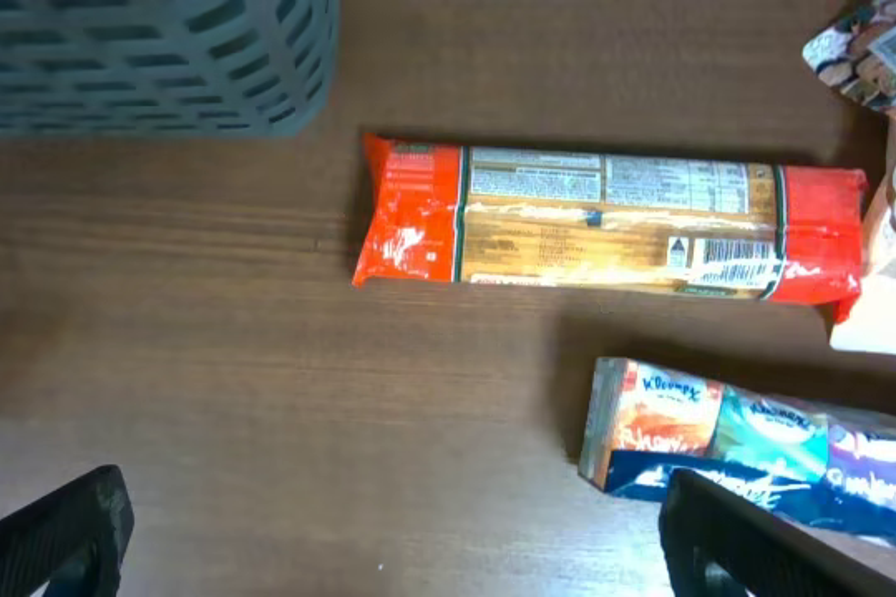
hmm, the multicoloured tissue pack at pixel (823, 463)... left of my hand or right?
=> Right.
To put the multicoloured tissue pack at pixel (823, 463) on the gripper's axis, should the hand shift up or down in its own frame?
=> Go down.
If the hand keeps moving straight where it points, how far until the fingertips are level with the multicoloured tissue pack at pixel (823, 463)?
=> The multicoloured tissue pack at pixel (823, 463): 13.7 cm.
